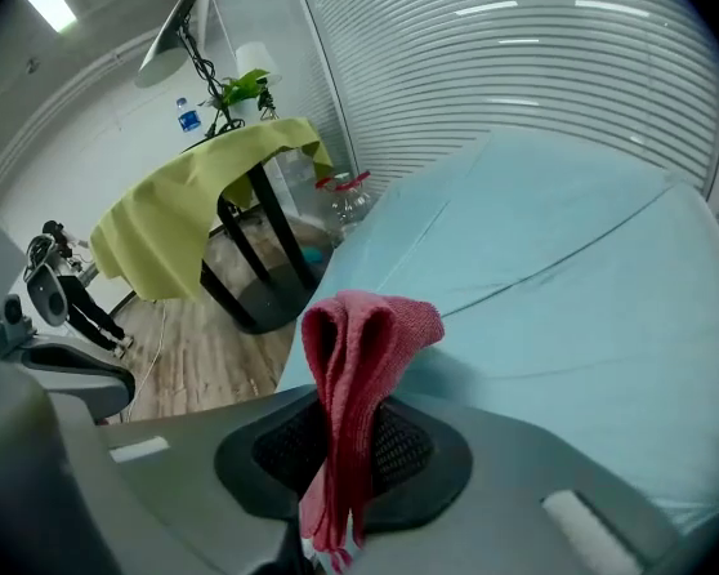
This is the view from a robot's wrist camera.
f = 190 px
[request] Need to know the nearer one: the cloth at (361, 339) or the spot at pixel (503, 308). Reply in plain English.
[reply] Looking at the cloth at (361, 339) and the spot at pixel (503, 308), what sits nearer the lens is the cloth at (361, 339).
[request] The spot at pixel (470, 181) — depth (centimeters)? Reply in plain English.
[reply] The camera sees the spot at pixel (470, 181) at a depth of 20.5 cm.
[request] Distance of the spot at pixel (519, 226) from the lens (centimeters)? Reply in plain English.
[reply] From where the picture was taken, the spot at pixel (519, 226) is about 14.1 cm away.
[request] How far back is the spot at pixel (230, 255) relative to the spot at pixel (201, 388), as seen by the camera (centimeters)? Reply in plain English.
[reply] Relative to the spot at pixel (201, 388), the spot at pixel (230, 255) is further back by 98.6 cm.
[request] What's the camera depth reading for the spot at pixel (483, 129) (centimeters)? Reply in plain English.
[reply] Looking through the camera, the spot at pixel (483, 129) is about 38.9 cm away.
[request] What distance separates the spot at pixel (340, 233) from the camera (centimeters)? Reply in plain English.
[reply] In this image, the depth of the spot at pixel (340, 233) is roughly 84.2 cm.
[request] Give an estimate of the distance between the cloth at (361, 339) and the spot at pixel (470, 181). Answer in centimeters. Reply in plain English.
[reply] The estimated distance from the spot at pixel (470, 181) to the cloth at (361, 339) is 24.0 cm.
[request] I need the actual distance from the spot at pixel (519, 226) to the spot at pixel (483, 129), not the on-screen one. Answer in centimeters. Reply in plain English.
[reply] The distance of the spot at pixel (519, 226) from the spot at pixel (483, 129) is about 48.8 cm.
